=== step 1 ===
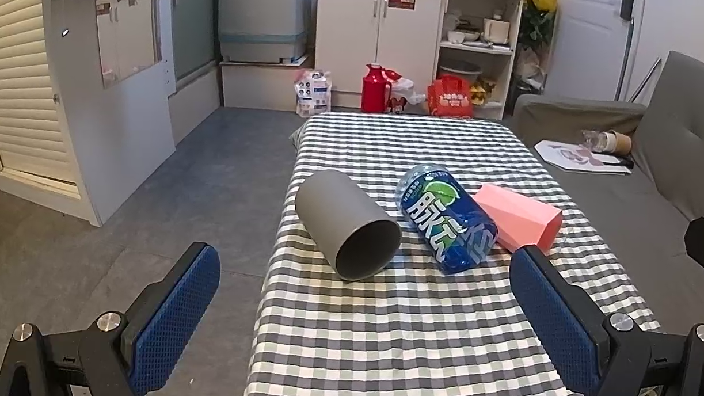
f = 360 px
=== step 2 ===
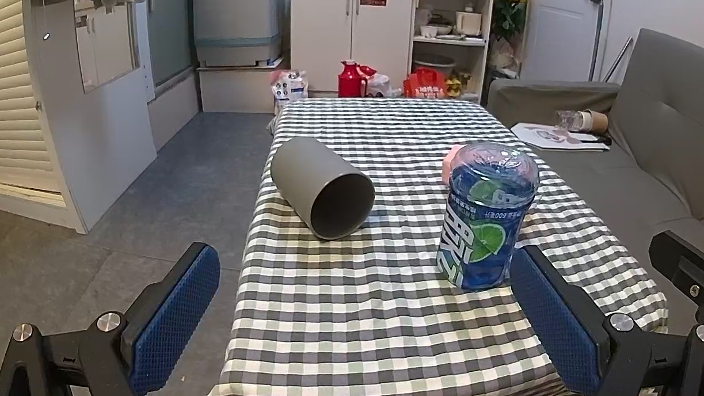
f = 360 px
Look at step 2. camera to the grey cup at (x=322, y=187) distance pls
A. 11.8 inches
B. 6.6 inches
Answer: A.
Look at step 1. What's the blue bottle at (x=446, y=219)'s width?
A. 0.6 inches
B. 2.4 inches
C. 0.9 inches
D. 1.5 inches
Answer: B.
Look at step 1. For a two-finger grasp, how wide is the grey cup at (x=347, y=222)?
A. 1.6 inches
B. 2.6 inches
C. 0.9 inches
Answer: B.
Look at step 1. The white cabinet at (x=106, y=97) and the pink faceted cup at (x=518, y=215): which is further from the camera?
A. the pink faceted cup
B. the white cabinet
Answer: B.
